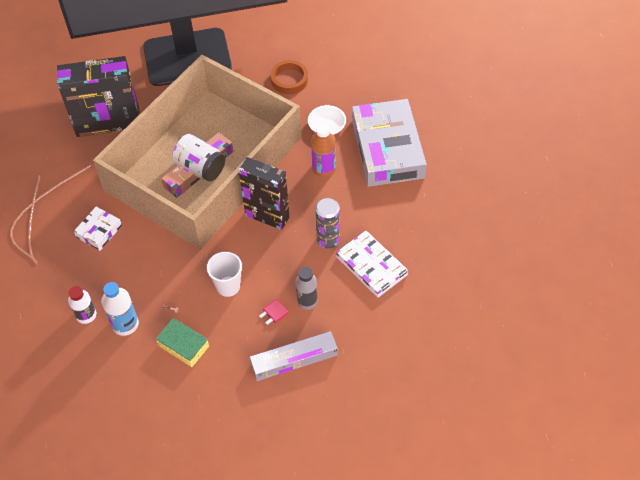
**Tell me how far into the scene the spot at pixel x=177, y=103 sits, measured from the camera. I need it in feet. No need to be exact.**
approx. 8 feet

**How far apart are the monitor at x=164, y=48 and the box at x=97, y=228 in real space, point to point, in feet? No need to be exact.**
approx. 2 feet

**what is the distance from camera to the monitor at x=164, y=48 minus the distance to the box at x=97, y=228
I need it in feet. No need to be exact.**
approx. 1 foot

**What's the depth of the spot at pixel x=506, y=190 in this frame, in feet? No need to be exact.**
approx. 7 feet

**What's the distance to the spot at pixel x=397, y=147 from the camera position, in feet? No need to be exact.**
approx. 7 feet

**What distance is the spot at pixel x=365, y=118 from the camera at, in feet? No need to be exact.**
approx. 8 feet

